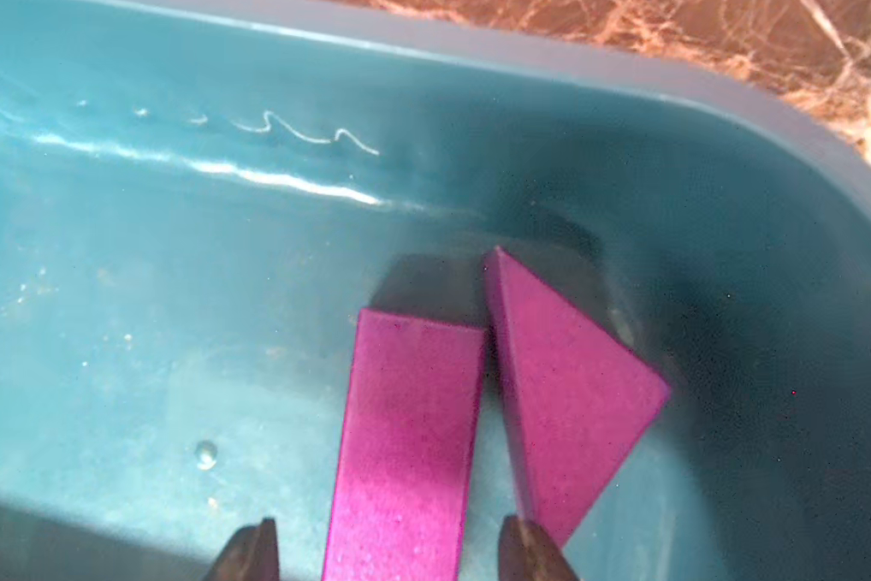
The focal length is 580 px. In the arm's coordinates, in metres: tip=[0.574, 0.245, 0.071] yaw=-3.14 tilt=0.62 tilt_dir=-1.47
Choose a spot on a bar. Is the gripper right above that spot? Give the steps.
Bar: at (400, 466)
Where the gripper would land: (390, 519)
Gap right in the image: about 0.002 m
Gap up in the image: about 0.010 m
Image right, in the arm's axes = (cos(yaw), sin(yaw)) = (cos(-3.14), sin(-3.14)) = (-1.000, -0.002)
Image up, in the arm's axes = (-sin(yaw), cos(yaw)) = (0.002, -1.000)
Move = gap right * image right + gap up * image up = 0.002 * (-1.000, -0.002) + 0.010 * (0.002, -1.000) = (-0.002, -0.010) m
Goal = tip + move = (0.574, 0.245) + (-0.002, -0.010) = (0.572, 0.235) m
Length of the move = sqrt((-0.002)^2 + (-0.010)^2) = 0.010 m
Lined up (within 0.02 m)? 0.010 < 0.02, so yes
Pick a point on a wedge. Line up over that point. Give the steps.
Wedge: at (569, 396)
Where the gripper would land: (390, 519)
Gap right in the image: about 0.034 m
Gap up in the image: about 0.024 m
Image right, in the arm's axes = (cos(yaw), sin(yaw)) = (cos(-3.14), sin(-3.14)) = (-1.000, -0.002)
Image up, in the arm's axes = (-sin(yaw), cos(yaw)) = (0.002, -1.000)
Move = gap right * image right + gap up * image up = 0.034 * (-1.000, -0.002) + 0.024 * (0.002, -1.000) = (-0.034, -0.024) m
Goal = tip + move = (0.574, 0.245) + (-0.034, -0.024) = (0.540, 0.221) m
Length of the move = sqrt((-0.034)^2 + (-0.024)^2) = 0.042 m
Lined up before the move (within 0.02 m)? 0.042 >= 0.02, so no
